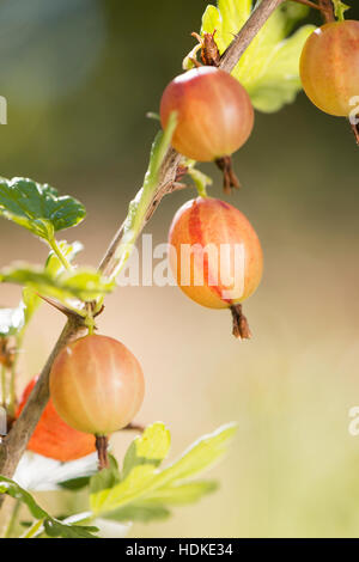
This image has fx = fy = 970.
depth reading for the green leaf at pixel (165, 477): 167 mm.
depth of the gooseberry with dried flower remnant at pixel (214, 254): 173 mm.
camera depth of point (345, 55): 172 mm.
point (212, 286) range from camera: 171 mm.
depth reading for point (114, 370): 161 mm.
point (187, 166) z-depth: 184 mm.
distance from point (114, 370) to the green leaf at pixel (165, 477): 22 mm.
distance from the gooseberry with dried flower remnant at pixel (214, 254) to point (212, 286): 6 mm.
